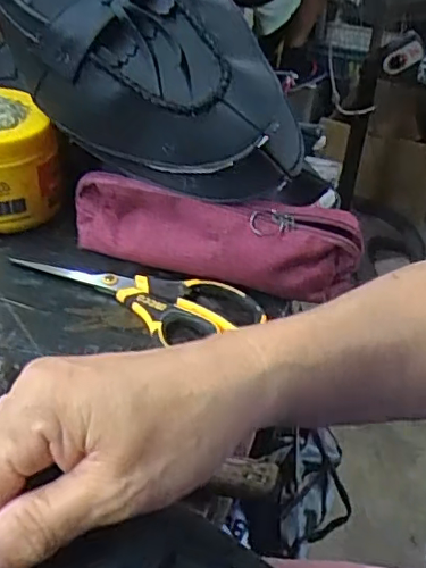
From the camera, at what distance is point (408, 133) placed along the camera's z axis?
1.94m

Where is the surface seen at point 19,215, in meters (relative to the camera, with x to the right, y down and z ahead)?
(-0.159, -0.057, 0.545)

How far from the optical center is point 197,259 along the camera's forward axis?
1.639 feet

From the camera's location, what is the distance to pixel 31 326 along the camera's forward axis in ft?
1.56

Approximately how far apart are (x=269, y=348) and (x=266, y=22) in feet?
6.13

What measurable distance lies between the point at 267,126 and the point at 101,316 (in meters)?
0.18

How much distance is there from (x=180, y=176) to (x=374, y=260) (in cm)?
133.7

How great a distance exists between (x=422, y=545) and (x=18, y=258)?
2.998 feet

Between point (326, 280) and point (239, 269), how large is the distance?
2.67 inches

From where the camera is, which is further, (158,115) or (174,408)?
(158,115)

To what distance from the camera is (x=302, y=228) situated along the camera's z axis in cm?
47.9

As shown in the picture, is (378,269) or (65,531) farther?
(378,269)

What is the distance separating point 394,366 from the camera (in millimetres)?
292

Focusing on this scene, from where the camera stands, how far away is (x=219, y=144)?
457mm

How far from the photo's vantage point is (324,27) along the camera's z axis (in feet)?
6.91

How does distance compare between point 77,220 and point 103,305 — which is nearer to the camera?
point 103,305

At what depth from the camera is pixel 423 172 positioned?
177.7 cm

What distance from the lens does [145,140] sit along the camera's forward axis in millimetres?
473

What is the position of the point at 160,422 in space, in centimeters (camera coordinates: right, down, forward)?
(-1.8, 4.8, 22.8)

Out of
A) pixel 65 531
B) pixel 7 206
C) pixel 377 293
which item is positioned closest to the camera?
pixel 65 531

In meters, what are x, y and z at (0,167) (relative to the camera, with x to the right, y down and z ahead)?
(-0.166, -0.091, 0.515)

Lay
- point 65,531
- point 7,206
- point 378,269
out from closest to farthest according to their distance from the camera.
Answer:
point 65,531, point 7,206, point 378,269

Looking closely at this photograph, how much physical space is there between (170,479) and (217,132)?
28.7cm
